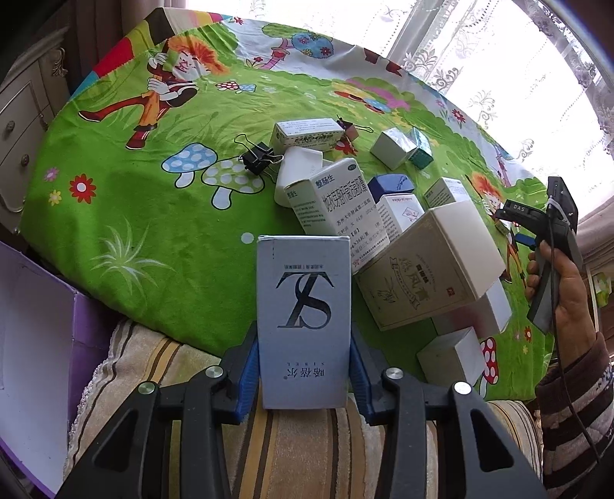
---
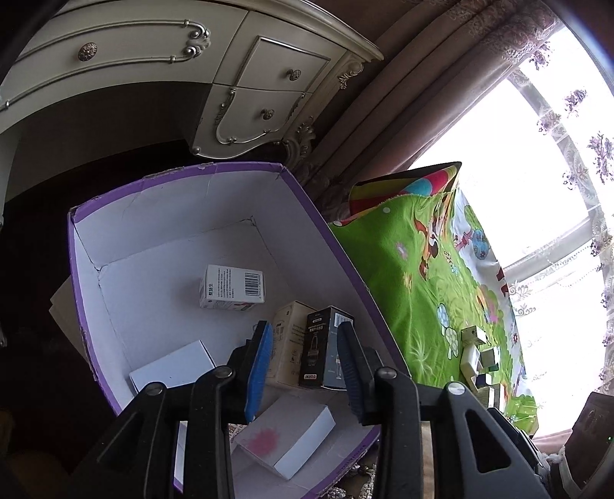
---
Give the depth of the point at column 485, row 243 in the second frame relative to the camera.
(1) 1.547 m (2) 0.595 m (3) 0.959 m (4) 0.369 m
2
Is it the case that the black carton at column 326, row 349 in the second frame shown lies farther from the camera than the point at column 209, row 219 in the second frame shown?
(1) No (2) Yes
1
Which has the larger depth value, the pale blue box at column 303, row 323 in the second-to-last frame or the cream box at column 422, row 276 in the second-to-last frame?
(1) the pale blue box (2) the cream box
2
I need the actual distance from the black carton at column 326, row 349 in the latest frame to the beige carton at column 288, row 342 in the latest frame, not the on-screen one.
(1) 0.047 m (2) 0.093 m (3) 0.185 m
1
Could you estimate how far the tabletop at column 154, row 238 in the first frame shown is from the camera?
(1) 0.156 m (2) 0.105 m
1
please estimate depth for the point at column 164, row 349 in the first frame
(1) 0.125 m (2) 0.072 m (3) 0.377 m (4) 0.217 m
1
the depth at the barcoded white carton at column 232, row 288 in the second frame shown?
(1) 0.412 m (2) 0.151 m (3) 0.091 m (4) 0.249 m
4
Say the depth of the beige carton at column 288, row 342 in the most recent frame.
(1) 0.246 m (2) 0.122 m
1
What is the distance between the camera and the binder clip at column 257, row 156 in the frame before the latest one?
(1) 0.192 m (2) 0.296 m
1
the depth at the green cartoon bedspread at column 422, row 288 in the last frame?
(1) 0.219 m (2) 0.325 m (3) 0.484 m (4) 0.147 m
2
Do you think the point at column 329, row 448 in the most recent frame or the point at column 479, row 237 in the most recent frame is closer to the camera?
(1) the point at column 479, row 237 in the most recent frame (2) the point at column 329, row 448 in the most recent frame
2
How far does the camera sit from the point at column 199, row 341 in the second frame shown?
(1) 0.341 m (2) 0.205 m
2
